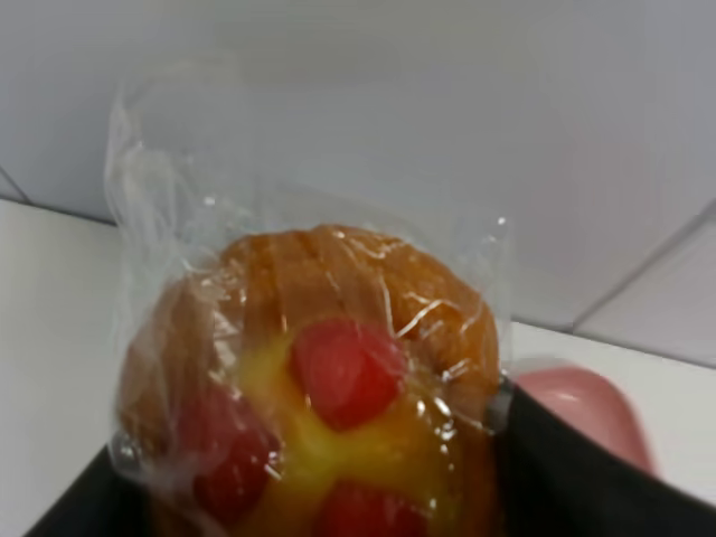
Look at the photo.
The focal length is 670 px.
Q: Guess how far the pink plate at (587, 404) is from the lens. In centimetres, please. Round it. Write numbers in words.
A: Forty-three centimetres
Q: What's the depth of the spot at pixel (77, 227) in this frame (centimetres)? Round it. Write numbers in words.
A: Forty-nine centimetres
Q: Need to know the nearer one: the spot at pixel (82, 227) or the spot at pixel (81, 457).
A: The spot at pixel (81, 457)
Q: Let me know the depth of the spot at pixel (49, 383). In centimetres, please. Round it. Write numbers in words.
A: Forty-four centimetres
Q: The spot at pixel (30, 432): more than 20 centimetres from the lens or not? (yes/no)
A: Yes
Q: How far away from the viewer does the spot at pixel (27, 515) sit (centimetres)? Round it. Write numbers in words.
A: Forty-one centimetres
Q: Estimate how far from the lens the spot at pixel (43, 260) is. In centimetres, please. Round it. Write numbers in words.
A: Forty-eight centimetres
